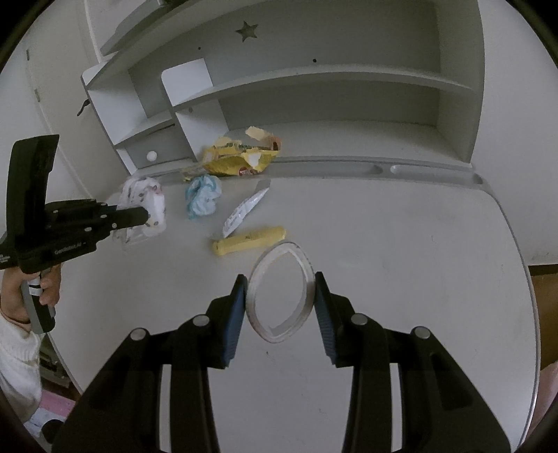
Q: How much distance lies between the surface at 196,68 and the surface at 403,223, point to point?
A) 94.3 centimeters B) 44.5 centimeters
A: B)
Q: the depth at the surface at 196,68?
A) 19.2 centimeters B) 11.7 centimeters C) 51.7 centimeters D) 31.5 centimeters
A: D)
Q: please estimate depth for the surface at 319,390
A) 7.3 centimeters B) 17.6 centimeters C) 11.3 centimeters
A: C)
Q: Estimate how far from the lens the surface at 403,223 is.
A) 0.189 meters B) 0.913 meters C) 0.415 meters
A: A)
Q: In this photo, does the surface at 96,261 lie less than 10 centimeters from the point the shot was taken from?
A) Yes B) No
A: B)
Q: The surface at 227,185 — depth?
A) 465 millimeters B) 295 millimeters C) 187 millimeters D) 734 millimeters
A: B)
